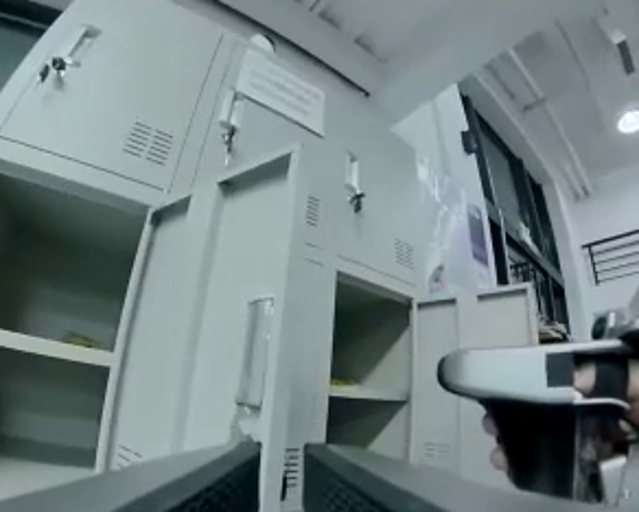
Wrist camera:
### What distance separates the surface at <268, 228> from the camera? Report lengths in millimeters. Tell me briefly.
The surface at <268, 228> has a depth from the camera of 304 mm.

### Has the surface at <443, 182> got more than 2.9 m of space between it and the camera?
no

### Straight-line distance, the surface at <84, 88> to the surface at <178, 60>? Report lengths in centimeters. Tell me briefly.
Straight-line distance, the surface at <84, 88> to the surface at <178, 60>: 19 cm.

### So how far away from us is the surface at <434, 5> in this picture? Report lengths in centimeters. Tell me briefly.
The surface at <434, 5> is at a depth of 145 cm.

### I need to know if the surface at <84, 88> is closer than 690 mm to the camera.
yes

